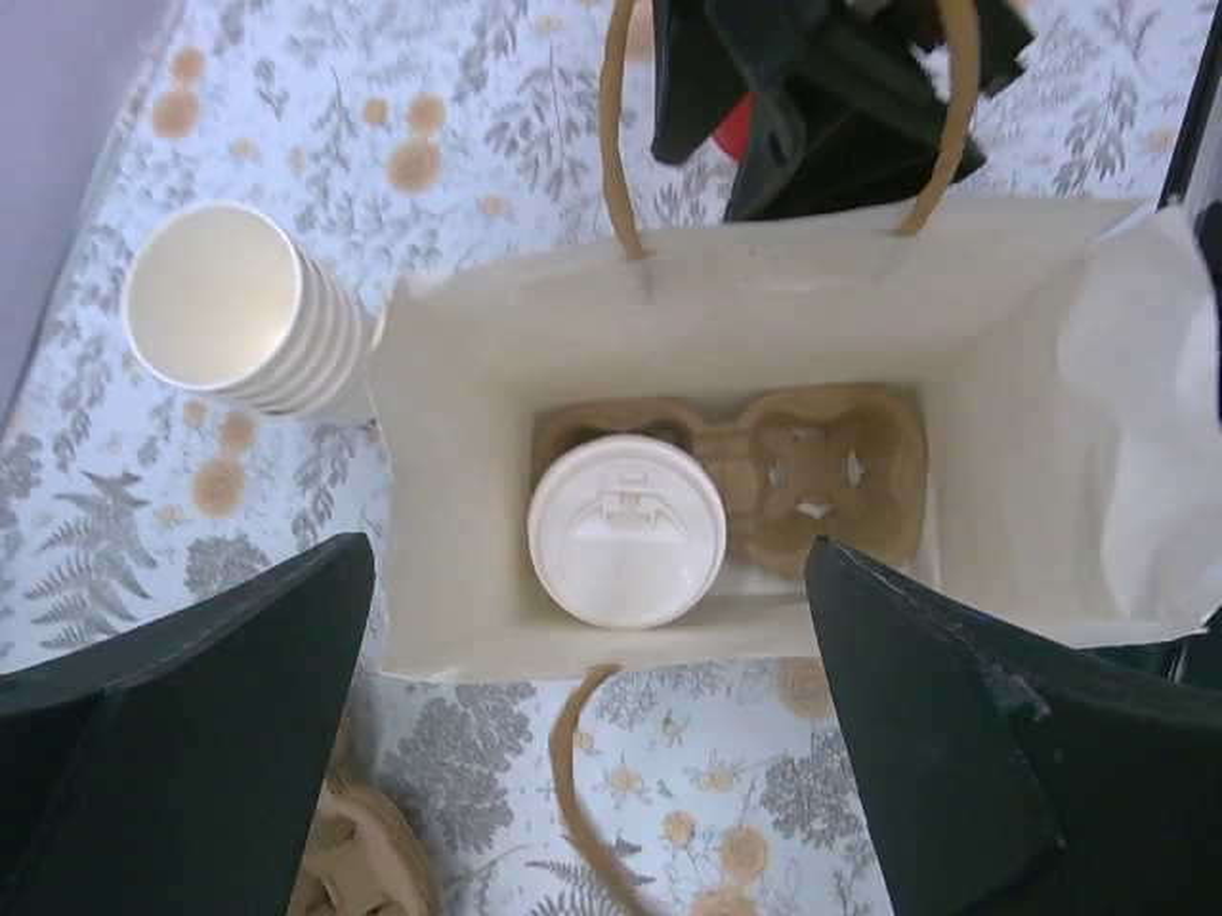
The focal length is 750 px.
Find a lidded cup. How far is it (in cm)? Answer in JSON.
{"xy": [629, 533], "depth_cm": 33.3}
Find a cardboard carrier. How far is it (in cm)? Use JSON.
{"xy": [841, 460], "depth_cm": 36.7}
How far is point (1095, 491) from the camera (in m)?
0.235
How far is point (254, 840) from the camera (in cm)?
10.1
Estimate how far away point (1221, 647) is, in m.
0.413
